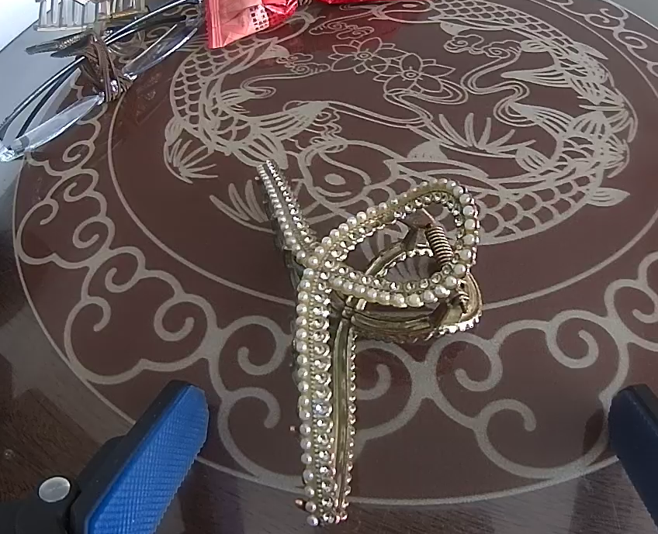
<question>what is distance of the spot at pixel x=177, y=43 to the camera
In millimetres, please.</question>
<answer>231 millimetres.</answer>
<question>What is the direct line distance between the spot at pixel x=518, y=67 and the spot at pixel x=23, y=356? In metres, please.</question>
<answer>0.232 metres.</answer>
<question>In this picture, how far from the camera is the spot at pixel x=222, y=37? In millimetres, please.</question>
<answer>222 millimetres.</answer>
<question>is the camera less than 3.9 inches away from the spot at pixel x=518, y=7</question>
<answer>No.</answer>
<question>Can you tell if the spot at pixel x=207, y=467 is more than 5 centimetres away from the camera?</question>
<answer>Yes.</answer>
